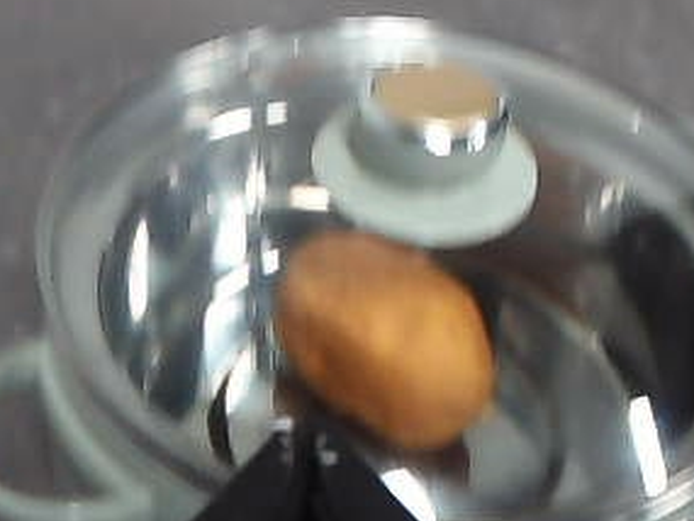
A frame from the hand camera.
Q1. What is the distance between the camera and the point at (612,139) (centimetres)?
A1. Roughly 42.5 centimetres from the viewpoint.

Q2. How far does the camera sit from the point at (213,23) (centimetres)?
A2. It's roughly 71.3 centimetres from the lens.

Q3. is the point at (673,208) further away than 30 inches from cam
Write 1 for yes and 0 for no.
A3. 0

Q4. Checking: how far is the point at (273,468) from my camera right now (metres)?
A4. The point at (273,468) sits about 0.115 metres away.

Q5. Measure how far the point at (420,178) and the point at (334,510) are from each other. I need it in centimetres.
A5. Looks like 21.8 centimetres.

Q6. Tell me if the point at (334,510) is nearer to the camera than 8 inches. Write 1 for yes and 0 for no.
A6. 1

